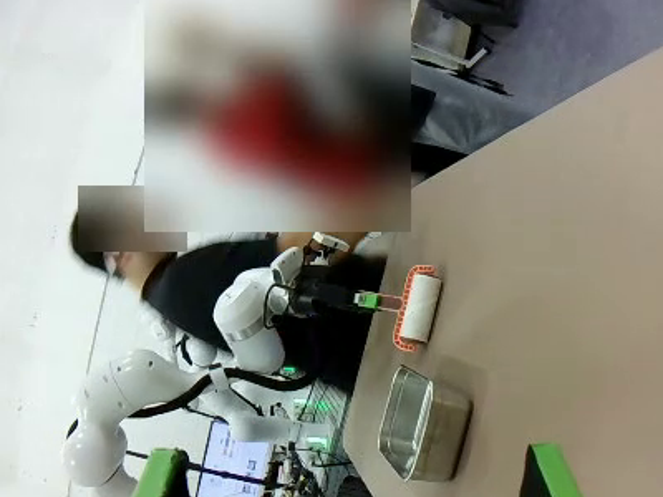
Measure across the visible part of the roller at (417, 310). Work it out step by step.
Real span: about 13.5 cm
Endpoints: (408, 349), (428, 265)
Span in the image = sqrt((428 - 408)^2 + (349 - 265)^2) = 86 px
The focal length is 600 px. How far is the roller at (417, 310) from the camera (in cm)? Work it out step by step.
Depth = focal length * real span / span in the image = 600 * 13.5 / 86 = 94.2 cm
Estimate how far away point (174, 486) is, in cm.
12.7
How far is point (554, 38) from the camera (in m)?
2.859
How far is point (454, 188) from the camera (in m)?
0.988
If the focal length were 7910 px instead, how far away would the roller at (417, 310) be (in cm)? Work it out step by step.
Depth = focal length * real span / span in the image = 7910 * 13.5 / 86 = 1241.7 cm
